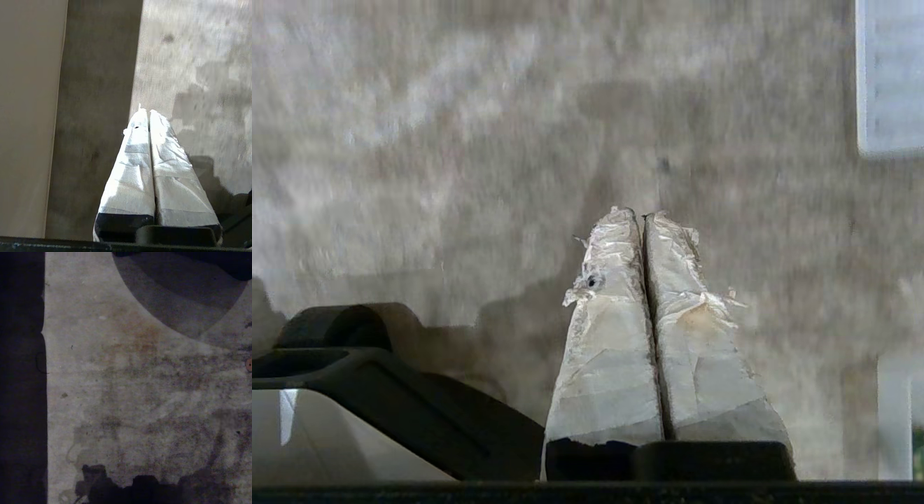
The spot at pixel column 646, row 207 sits 512 mm from the camera.
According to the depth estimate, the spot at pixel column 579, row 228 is 523 mm from the camera.
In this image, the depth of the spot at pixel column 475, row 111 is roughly 515 mm.
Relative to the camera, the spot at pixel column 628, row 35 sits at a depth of 486 mm.
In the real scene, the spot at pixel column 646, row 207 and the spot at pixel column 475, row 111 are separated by 222 mm, point to point.
